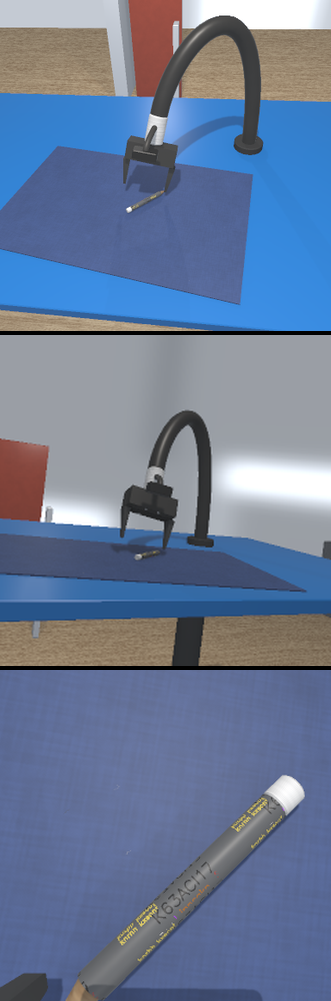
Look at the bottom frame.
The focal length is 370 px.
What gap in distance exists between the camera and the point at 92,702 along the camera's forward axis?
155 mm

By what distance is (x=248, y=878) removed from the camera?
0.469ft

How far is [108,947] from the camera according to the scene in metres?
0.131

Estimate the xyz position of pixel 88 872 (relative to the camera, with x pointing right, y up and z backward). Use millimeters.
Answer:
(-28, -14, -145)

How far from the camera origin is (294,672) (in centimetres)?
15.5

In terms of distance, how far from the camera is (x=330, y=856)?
14.3 centimetres

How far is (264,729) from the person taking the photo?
152 millimetres

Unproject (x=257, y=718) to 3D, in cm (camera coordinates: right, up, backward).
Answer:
(3.9, 5.0, -15.3)

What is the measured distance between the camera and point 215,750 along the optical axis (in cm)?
15.1

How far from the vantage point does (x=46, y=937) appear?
0.142 meters

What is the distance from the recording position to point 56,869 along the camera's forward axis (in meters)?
0.146

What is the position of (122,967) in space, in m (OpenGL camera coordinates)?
(-0.014, -0.044, -0.128)
